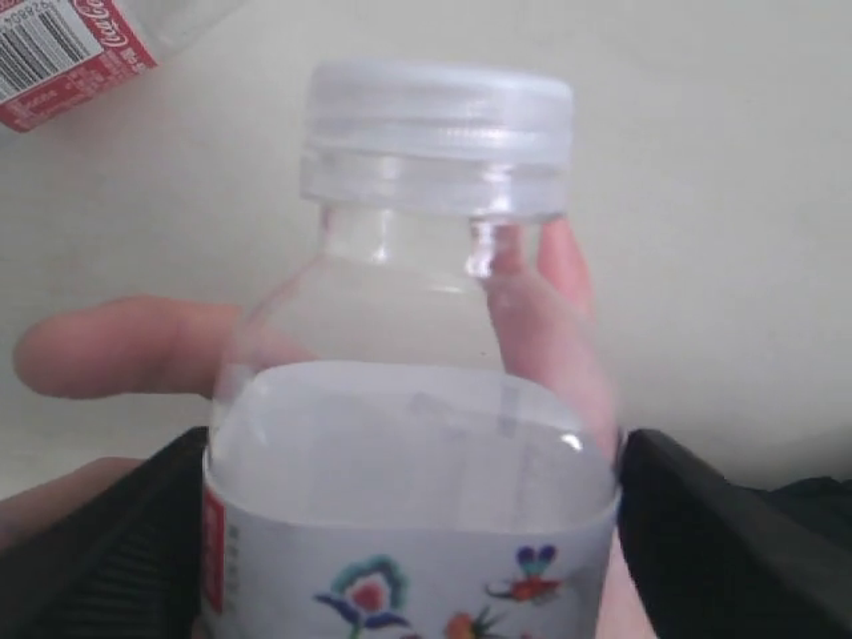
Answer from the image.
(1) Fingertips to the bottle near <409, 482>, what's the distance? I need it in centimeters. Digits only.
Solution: 3.4
